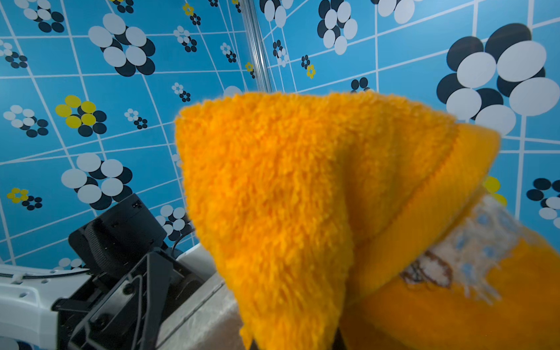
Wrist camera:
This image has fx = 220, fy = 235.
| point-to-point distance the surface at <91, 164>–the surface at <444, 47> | 89cm |
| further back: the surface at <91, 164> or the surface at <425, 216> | The surface at <91, 164> |
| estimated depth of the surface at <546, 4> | 31cm |
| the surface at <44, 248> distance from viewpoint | 60cm |
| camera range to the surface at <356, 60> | 56cm |
